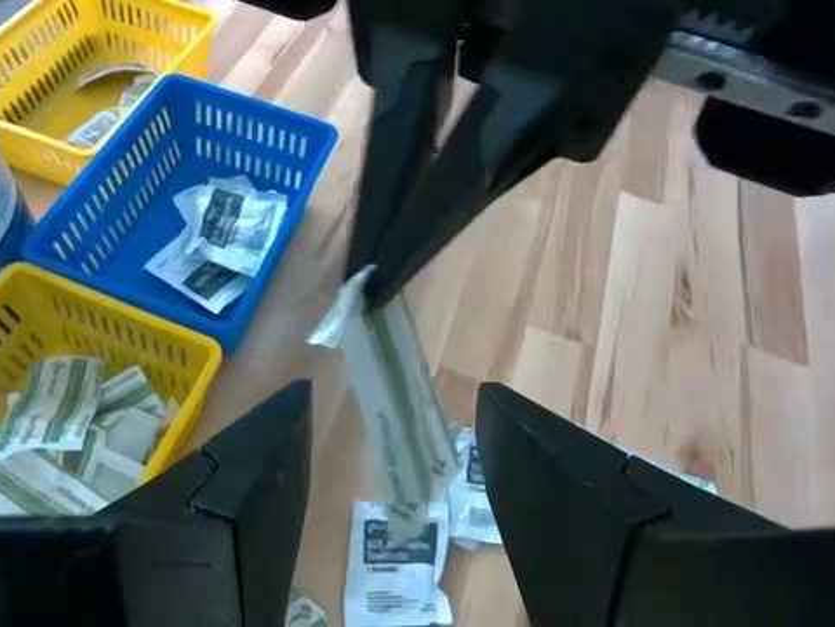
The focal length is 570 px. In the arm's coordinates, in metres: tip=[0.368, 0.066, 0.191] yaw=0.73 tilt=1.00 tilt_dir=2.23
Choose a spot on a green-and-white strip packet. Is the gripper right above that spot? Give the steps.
Green-and-white strip packet: at (399, 410)
Where the gripper would land: (382, 466)
Offset right in the picture ≈ 0.004 m
Offset up in the picture ≈ 0.012 m
Picture right, in the arm's axes = (cos(yaw), sin(yaw)) = (cos(0.73), sin(0.73)) = (0.745, 0.667)
Picture up, in the arm's axes = (-sin(yaw), cos(yaw)) = (-0.667, 0.745)
Move = offset right × picture right + offset up × picture up = 0.004 × (0.745, 0.667) + 0.012 × (-0.667, 0.745) = (-0.005, 0.012) m
Target = tip + move = (0.368, 0.066) + (-0.005, 0.012) = (0.363, 0.078) m
Distance to move = √((-0.005)² + 0.012²) = 0.013 m
Lined up (within 0.02 m)? 0.013 < 0.02, so yes
